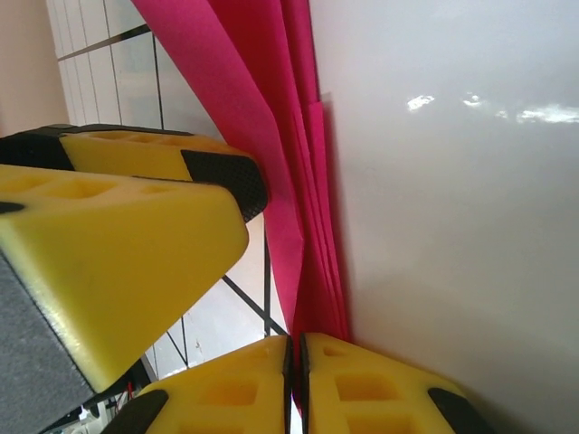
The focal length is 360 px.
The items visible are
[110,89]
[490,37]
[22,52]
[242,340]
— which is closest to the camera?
[490,37]

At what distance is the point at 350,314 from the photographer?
8.7cm

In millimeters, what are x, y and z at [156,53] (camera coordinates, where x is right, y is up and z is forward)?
(-61, 78, 165)

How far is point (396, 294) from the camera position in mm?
74

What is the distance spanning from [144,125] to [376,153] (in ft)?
0.577

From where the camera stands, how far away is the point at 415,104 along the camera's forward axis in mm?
62

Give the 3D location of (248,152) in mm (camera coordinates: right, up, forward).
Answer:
(-12, 20, 103)

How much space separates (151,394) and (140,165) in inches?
2.49

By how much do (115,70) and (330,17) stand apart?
0.717 feet

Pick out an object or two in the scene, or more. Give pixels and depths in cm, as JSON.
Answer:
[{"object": "paper", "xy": [298, 163], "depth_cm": 8.6}]

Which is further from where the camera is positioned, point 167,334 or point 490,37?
point 167,334

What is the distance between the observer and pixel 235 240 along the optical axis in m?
0.074

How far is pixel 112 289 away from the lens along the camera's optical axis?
6.1 cm

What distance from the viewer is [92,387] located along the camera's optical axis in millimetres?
61

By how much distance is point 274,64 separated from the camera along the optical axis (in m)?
0.083

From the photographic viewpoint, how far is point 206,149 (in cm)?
10.1

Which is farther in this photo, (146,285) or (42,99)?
(42,99)

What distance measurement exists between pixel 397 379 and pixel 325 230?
3.5 centimetres
